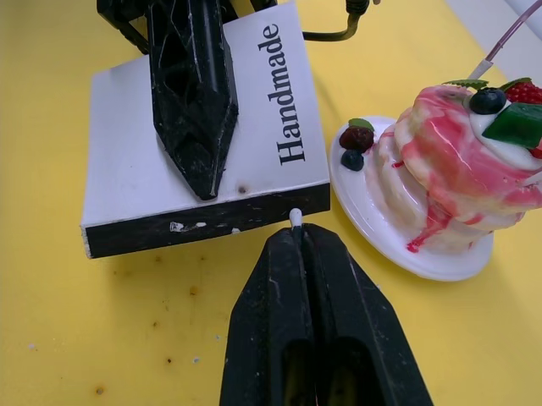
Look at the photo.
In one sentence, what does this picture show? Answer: It shows black robot grippers above a yellow surface with a white-topped box and a plate of fruit-topped dessert that may be a model.
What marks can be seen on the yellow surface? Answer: Small brown spots
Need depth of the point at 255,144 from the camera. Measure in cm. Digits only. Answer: 10.8
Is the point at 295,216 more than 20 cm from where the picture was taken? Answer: no
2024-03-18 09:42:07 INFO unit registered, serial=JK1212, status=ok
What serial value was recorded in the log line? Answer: The recorded serial is JK1212.
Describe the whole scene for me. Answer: Black robot gripper parts reach over a yellow surface with some small brown spots on it. A white box with black sides and printed lettering lies on the left, and on the right a white plate holds what looks like a stack of pancakes with pink sauce and berries.
